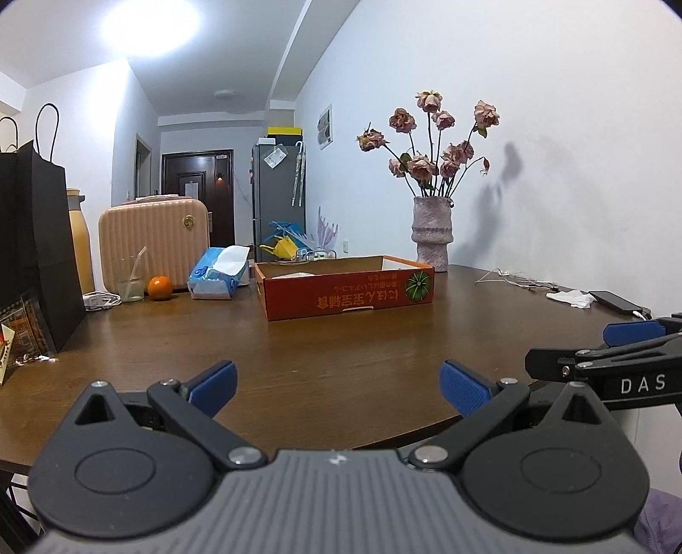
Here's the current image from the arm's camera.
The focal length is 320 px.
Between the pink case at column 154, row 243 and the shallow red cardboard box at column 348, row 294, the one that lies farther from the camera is the pink case.
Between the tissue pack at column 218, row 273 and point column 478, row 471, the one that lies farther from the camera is the tissue pack at column 218, row 273.
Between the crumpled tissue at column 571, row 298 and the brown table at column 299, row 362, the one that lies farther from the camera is the crumpled tissue.
